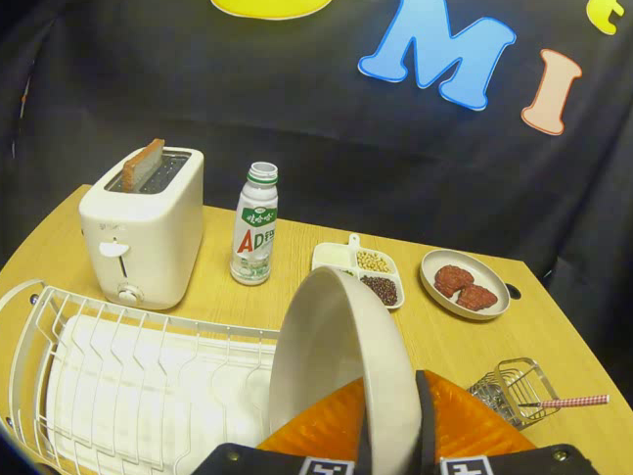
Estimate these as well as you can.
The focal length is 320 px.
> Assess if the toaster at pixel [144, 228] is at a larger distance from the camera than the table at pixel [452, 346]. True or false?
false
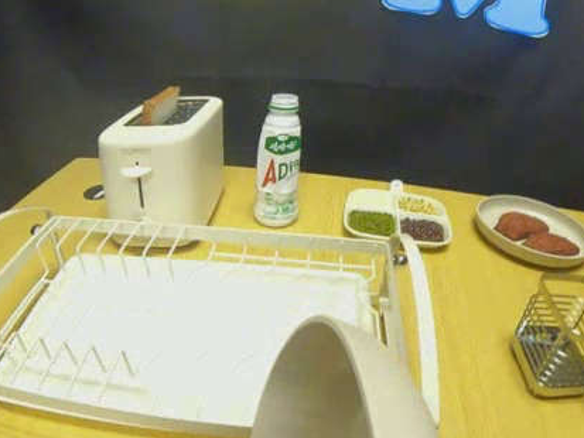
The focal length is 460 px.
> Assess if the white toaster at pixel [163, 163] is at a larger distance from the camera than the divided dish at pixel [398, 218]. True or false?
false
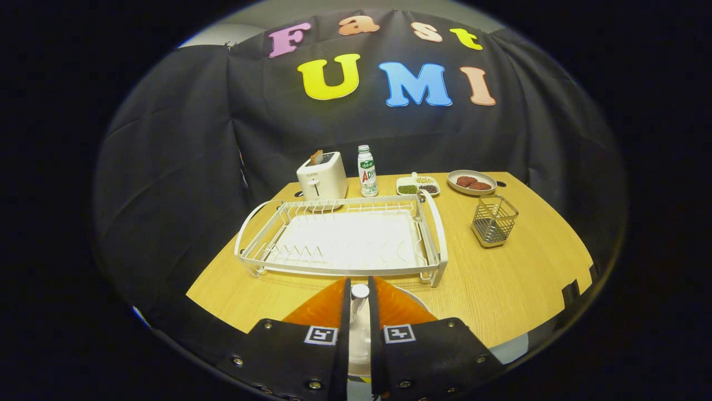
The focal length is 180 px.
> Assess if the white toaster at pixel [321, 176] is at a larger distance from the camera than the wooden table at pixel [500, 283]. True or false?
true
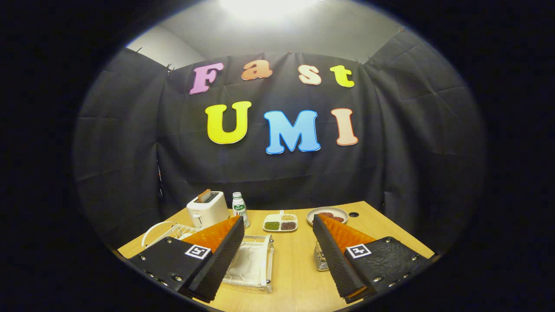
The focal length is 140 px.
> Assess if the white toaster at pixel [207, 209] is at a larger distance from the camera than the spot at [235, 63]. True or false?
false
